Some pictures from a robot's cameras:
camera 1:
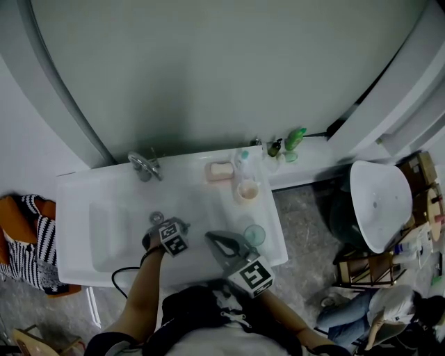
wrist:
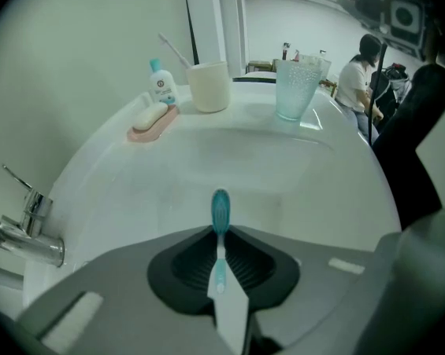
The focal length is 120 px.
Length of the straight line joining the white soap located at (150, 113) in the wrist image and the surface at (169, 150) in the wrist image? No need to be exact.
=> My estimate is 111 mm.
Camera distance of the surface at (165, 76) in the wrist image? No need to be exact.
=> 214 mm or so.
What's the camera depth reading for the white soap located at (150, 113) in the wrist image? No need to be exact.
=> Somewhere near 214 mm.
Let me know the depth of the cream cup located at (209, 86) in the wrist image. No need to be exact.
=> It's roughly 184 mm from the lens.
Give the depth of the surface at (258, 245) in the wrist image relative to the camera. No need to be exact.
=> It's about 70 mm away.
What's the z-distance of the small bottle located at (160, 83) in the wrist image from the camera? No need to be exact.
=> Depth: 222 mm.
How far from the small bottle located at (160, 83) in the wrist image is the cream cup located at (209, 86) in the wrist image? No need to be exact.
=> Straight line: 144 mm.
